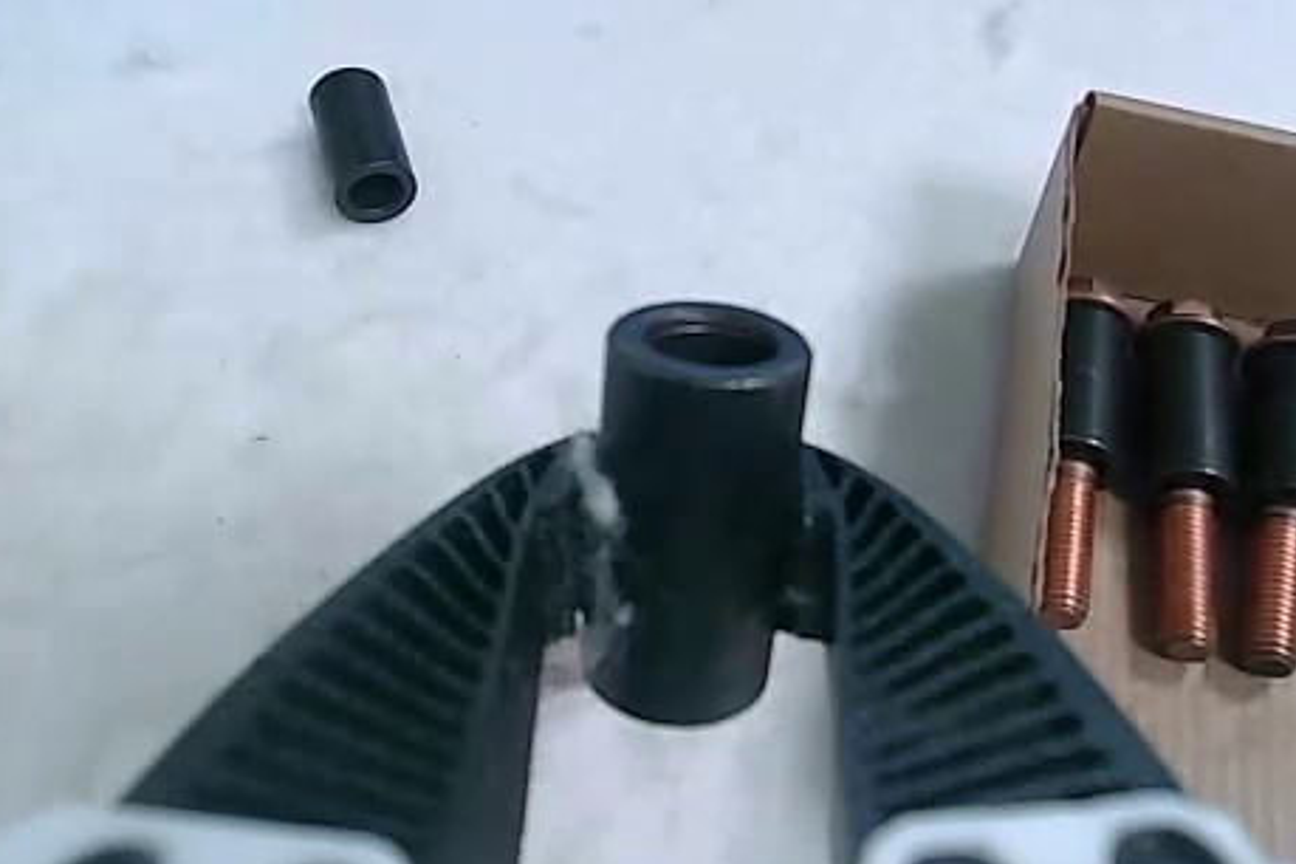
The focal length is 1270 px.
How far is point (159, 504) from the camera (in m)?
0.231
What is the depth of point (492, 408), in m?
0.252
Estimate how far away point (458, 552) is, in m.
0.115
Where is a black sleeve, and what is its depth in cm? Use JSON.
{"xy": [704, 441], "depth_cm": 11.9}
